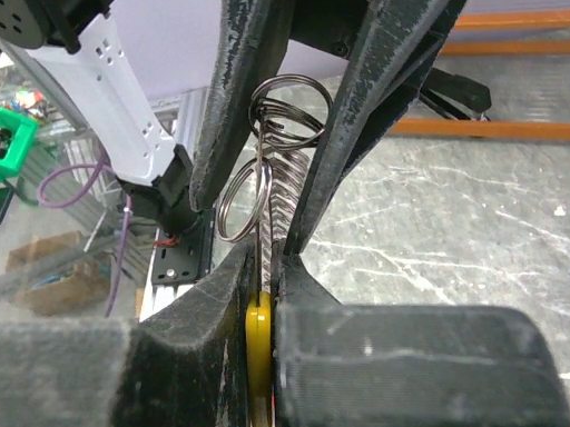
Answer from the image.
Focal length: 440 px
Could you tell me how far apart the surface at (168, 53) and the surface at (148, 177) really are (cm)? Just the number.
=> 36.1
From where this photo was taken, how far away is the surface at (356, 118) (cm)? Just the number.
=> 10.1
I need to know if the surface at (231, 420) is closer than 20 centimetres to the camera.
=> Yes
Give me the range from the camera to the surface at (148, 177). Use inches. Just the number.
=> 19.3
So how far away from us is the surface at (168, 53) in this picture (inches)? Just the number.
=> 29.7
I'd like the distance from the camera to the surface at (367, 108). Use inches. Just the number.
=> 4.0
